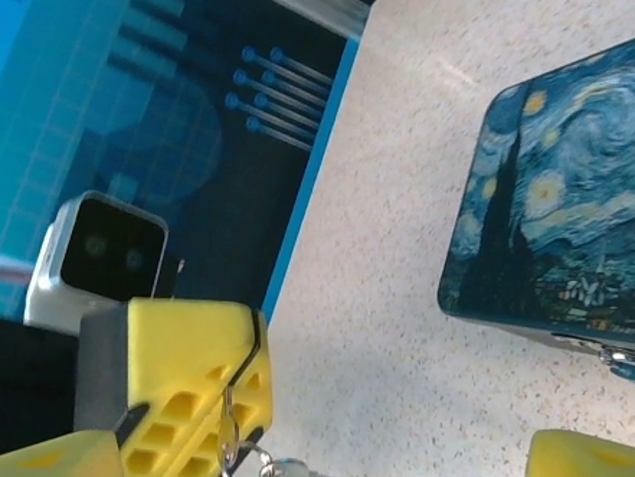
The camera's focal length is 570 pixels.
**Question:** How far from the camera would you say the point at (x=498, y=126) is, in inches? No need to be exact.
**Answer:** about 12 inches

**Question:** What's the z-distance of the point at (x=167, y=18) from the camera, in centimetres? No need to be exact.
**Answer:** about 77 centimetres

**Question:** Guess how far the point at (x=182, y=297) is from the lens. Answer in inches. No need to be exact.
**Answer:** about 30 inches

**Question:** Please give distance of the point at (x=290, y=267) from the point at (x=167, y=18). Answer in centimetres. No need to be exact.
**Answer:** about 38 centimetres

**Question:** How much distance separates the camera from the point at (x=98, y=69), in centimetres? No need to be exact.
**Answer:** about 73 centimetres

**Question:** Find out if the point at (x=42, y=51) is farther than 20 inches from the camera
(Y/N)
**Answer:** Y

